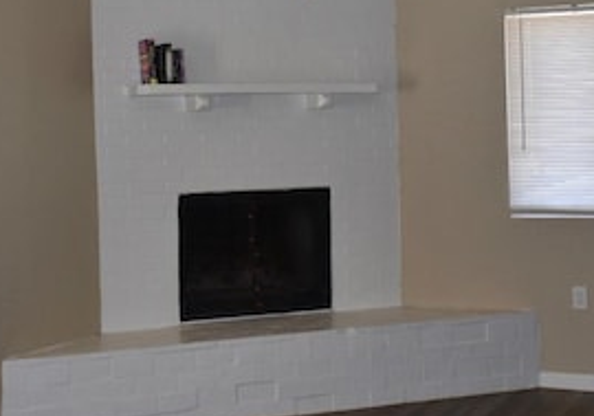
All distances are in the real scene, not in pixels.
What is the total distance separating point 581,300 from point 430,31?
1.77 m

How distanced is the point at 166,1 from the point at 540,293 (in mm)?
2678

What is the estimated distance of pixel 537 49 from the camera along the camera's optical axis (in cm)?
595

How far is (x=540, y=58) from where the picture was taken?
19.5ft

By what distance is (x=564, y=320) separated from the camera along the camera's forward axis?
6.02 meters

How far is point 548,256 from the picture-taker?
19.8ft

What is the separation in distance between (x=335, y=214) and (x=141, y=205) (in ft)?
3.72

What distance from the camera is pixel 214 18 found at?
6.01m

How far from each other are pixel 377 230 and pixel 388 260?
20 cm

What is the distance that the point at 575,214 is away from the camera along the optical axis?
5918mm

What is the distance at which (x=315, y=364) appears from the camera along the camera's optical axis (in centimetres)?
576

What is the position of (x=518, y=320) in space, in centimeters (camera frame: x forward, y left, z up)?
(604, -125, -63)

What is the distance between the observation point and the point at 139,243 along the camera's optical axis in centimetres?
594

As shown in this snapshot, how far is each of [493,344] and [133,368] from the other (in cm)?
202

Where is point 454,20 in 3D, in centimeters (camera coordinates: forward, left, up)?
(616, -92, 109)

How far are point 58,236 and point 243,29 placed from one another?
1571 mm

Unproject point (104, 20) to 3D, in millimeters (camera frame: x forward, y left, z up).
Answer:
(5818, 1055, 1027)

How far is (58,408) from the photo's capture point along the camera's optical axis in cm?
532
